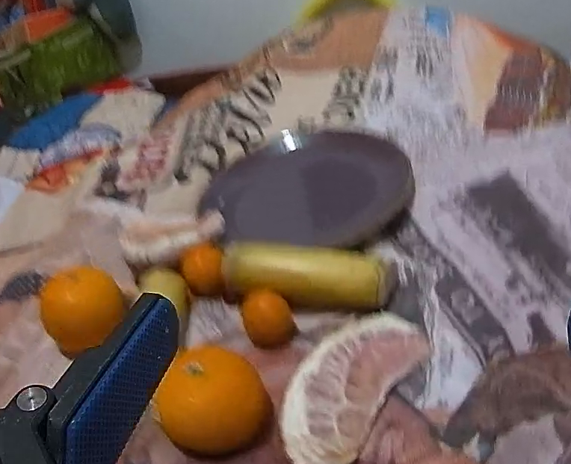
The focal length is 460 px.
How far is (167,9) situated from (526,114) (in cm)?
154.8

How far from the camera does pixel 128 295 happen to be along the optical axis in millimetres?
355

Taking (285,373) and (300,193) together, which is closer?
(285,373)

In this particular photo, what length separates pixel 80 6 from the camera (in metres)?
1.52

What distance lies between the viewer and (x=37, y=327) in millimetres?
333

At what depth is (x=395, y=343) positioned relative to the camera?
262 mm

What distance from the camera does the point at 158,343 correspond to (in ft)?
0.36

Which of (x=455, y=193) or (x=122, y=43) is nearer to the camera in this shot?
(x=455, y=193)

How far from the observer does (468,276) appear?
300 millimetres

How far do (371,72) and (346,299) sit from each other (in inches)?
16.58

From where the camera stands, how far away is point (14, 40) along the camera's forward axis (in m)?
1.38

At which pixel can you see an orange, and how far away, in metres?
(211,398), 0.222 metres

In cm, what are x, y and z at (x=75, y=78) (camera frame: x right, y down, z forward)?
(-81.2, -54.0, 155.2)

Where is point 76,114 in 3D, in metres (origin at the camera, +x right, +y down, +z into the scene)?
(-0.558, -0.283, 1.100)

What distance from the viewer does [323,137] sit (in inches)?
18.43

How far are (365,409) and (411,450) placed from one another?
3.4cm

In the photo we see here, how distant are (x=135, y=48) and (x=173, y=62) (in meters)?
0.19

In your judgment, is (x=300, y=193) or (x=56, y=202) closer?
(x=300, y=193)

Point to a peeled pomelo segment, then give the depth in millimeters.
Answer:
(349,394), 237 millimeters
